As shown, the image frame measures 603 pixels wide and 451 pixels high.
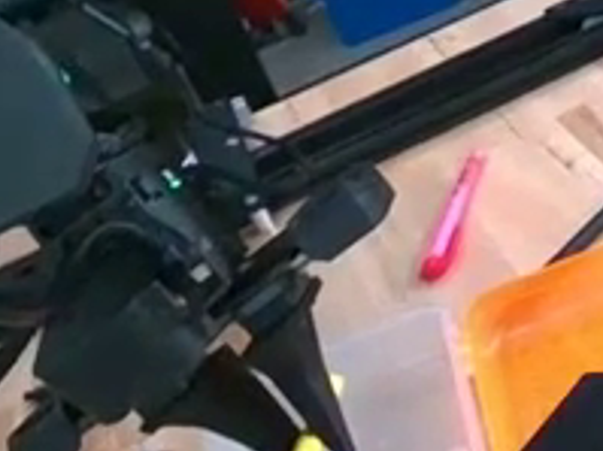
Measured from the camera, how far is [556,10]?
0.77 metres

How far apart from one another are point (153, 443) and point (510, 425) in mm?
212

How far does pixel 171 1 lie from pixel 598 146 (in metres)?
0.54

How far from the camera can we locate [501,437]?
17.36 inches

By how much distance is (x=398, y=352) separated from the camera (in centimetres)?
54.2

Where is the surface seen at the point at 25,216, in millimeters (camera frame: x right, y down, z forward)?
(-82, -3, 332)

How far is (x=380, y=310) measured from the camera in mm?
581

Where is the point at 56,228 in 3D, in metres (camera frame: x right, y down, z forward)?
(-0.083, 0.001, 0.376)

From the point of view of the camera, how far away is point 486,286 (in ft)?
1.83

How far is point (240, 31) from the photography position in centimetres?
105.3

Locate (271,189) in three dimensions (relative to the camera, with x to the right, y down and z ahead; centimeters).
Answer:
(-1.7, -2.6, 72.5)

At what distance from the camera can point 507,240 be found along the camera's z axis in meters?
0.58

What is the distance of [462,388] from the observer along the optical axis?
494 mm

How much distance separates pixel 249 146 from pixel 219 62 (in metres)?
0.26

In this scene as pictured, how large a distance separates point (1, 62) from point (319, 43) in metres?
3.11

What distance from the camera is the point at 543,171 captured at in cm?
62.9

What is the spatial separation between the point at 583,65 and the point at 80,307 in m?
0.49

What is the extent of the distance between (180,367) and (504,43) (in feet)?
1.61
